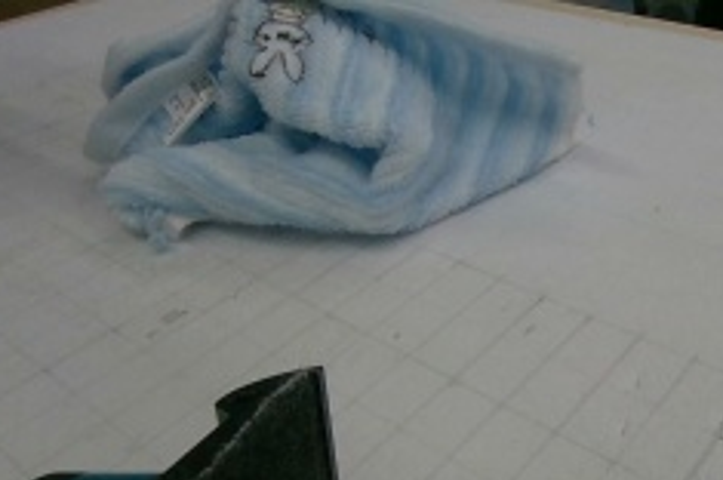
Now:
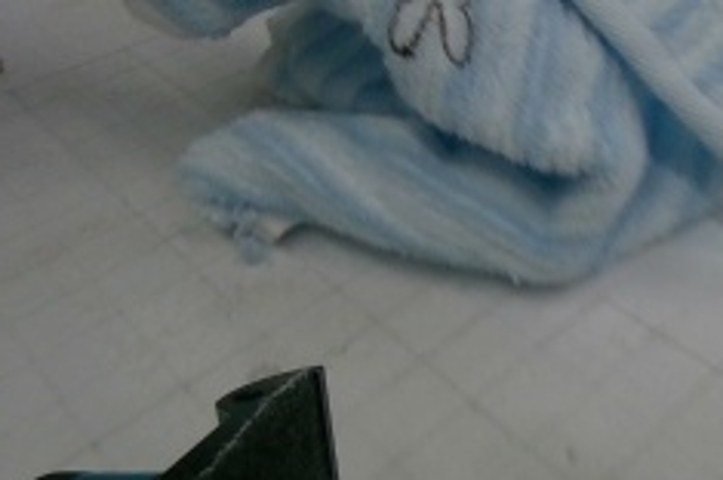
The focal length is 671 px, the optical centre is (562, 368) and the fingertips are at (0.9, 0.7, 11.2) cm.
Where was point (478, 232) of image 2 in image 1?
[321, 195]
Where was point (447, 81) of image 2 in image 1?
[287, 90]
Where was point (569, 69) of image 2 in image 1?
[373, 79]
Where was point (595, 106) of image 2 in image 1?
[391, 99]
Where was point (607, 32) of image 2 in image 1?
[404, 53]
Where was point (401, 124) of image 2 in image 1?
[265, 136]
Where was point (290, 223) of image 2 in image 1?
[190, 220]
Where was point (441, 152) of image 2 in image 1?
[294, 150]
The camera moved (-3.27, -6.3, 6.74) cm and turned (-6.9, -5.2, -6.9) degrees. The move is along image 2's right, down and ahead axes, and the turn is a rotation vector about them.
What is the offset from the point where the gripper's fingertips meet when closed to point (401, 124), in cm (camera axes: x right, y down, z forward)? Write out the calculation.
In image 1: (265, 136)
Lens distortion: small
With the camera's turn undone = (265, 136) rotated by (6.9, 5.2, 6.9) degrees = (357, 19)
Parallax in y = 19 - 124 = -105 px
Pixels from centre = 19 - 368 = -349 px
Depth = (focal length * move down - pixels from centre * move ahead) / parallax = (671 * (-6.3) - (-349) * 6.74) / (-105) = (-4227.3 - (-2352.26)) / (-105) = -1875.04 / (-105) = 17.9 cm
Right of the camera = (x - centre x) * depth / focal length = (401 - 562) * 17.9 / 671 = -4.3 cm
Down from the camera = (y - centre y) * depth / focal length = (124 - 368) * 17.9 / 671 = -6.5 cm
Offset = (right, down, depth) - fingertips = (-4.3, -6.5, 17.9) - (0.9, 0.7, 11.2) = (-5.2, -7.2, 6.7) cm
Between the fingers? no
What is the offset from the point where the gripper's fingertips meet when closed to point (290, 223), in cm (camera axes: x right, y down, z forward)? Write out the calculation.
In image 1: (190, 220)
Lens distortion: small
With the camera's turn undone = (190, 220) rotated by (6.9, 5.2, 6.9) degrees = (278, 101)
Parallax in y = 101 - 223 = -122 px
Pixels from centre = 101 - 368 = -267 px
Depth = (focal length * move down - pixels from centre * move ahead) / parallax = (671 * (-6.3) - (-267) * 6.74) / (-122) = (-4227.3 - (-1799.58)) / (-122) = -2427.72 / (-122) = 19.9 cm
Right of the camera = (x - centre x) * depth / focal length = (290 - 562) * 19.9 / 671 = -8.1 cm
Down from the camera = (y - centre y) * depth / focal length = (223 - 368) * 19.9 / 671 = -4.3 cm
Offset = (right, down, depth) - fingertips = (-8.1, -4.3, 19.9) - (0.9, 0.7, 11.2) = (-9.0, -5.0, 8.7) cm
Between the fingers? no
